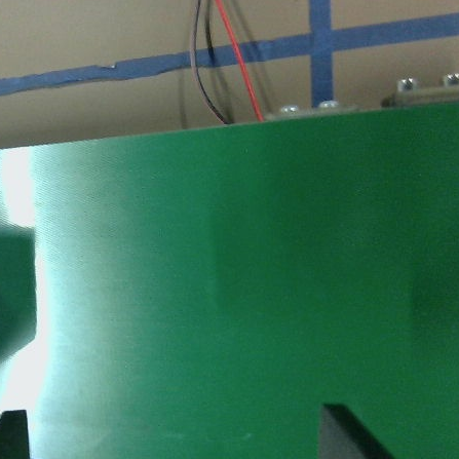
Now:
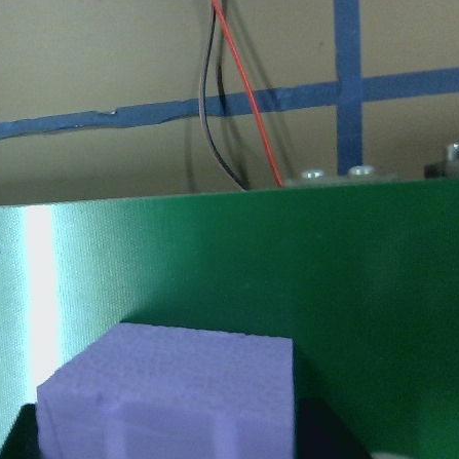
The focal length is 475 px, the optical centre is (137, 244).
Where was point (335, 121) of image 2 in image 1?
[309, 69]
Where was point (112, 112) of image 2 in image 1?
[112, 66]
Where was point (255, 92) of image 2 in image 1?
[239, 44]
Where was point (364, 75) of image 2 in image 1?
[333, 27]
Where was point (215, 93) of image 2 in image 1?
[204, 47]
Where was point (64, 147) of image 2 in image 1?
[68, 99]
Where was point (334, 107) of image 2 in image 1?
[308, 56]
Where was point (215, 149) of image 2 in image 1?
[205, 96]
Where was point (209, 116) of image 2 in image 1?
[200, 67]
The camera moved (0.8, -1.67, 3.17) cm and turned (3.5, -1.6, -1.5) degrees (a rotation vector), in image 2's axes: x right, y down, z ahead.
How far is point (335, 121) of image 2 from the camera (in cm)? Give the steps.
Same point in image 1: (309, 69)
Lens distortion: small
With the camera's turn undone = (309, 69) rotated by (-3.5, 1.6, 1.5) degrees = (325, 104)
Parallax in y = 104 - 121 = -17 px
Pixels from centre = 104 - 244 = -140 px
Depth = (focal length · move down - pixels from centre · move ahead) / parallax = (475 · (-1.67) - (-140) · 3.17) / (-17) = (-793.25 - (-443.8)) / (-17) = -349.45 / (-17) = 20.6 cm
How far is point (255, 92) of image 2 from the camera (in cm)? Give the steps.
Same point in image 1: (239, 44)
Lens distortion: small
With the camera's turn undone = (239, 44) rotated by (-3.5, 1.6, 1.5) degrees = (255, 79)
Parallax in y = 79 - 92 = -13 px
Pixels from centre = 79 - 244 = -165 px
Depth = (focal length · move down - pixels from centre · move ahead) / parallax = (475 · (-1.67) - (-165) · 3.17) / (-13) = (-793.25 - (-523.05)) / (-13) = -270.2 / (-13) = 20.8 cm
